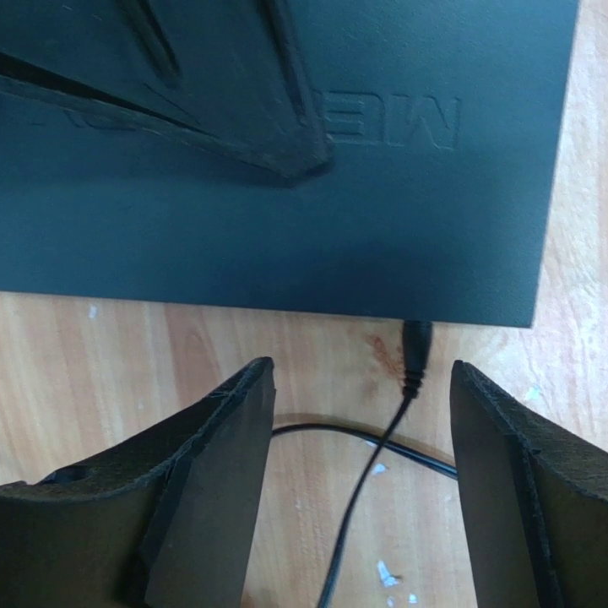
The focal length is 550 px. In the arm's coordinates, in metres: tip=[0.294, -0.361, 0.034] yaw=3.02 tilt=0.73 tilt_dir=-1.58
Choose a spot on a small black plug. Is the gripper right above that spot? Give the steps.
Small black plug: at (415, 349)
Spot straight below the gripper: (369, 360)
Error right in the image ≈ 0.014 m
Error up in the image ≈ 0.005 m
Image right, in the arm's axes = (cos(yaw), sin(yaw)) = (cos(3.02), sin(3.02)) = (-0.993, 0.121)
Image up, in the arm's axes = (-sin(yaw), cos(yaw)) = (-0.121, -0.993)
Move = error right * image right + error up * image up = 0.014 * (-0.993, 0.121) + 0.005 * (-0.121, -0.993) = (-0.015, -0.003) m
Target = tip + move = (0.294, -0.361) + (-0.015, -0.003) = (0.279, -0.364) m
Distance to move = sqrt((-0.015)^2 + (-0.003)^2) = 0.015 m
Lined up (within 0.02 m)? 0.015 < 0.02, so yes
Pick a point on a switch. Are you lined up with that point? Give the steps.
Switch: at (236, 190)
Spot straight below the gripper: (369, 360)
Error right in the image ≈ -0.030 m
Error up in the image ≈ 0.050 m
Image right, in the arm's axes = (cos(yaw), sin(yaw)) = (cos(3.02), sin(3.02)) = (-0.993, 0.121)
Image up, in the arm's axes = (-sin(yaw), cos(yaw)) = (-0.121, -0.993)
Move = error right * image right + error up * image up = -0.030 * (-0.993, 0.121) + 0.050 * (-0.121, -0.993) = (0.024, -0.053) m
Target = tip + move = (0.294, -0.361) + (0.024, -0.053) = (0.318, -0.414) m
Distance to move = sqrt(0.024^2 + (-0.053)^2) = 0.058 m
Lined up (within 0.02 m)? 0.058 >= 0.02, so no
